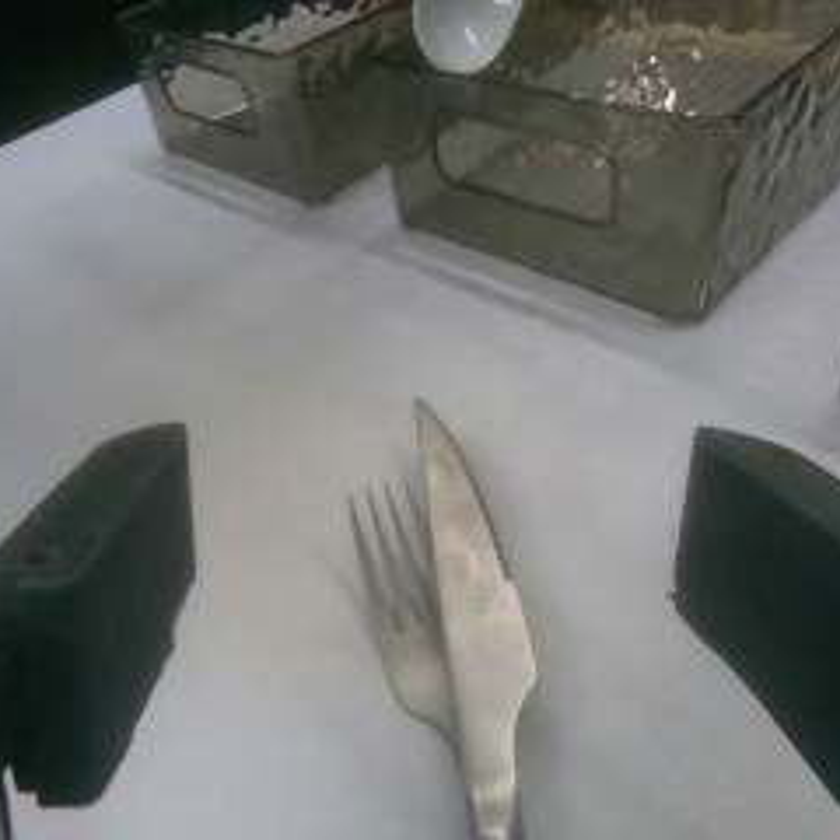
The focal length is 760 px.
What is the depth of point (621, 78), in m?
0.434
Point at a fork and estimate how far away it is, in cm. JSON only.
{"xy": [400, 589], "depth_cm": 21.5}
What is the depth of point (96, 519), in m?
0.076
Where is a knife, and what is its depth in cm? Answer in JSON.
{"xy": [488, 645], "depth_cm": 18.1}
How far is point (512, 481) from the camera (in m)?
0.237
